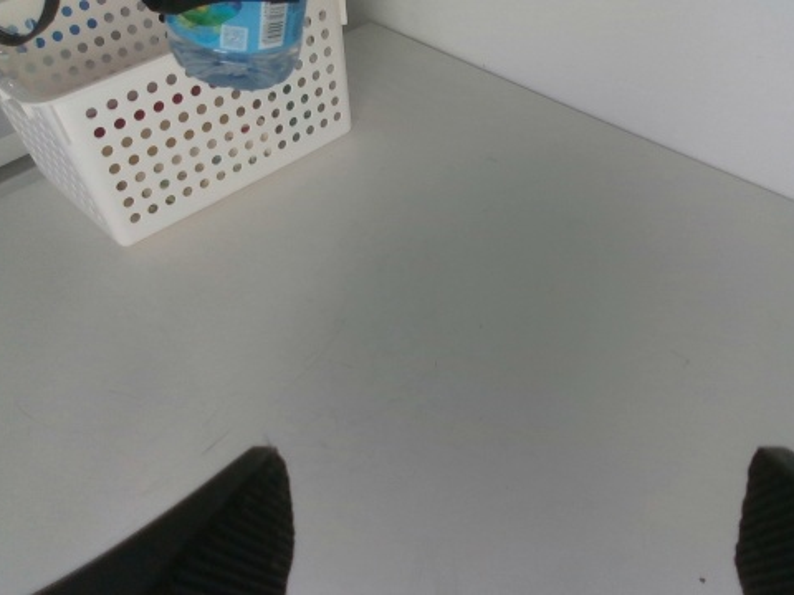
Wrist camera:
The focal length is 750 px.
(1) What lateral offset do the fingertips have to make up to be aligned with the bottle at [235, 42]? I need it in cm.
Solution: left by 11.6
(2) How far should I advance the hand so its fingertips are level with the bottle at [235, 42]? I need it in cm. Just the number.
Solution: 25.0
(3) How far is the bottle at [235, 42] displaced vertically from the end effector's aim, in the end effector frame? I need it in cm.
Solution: up by 6.1
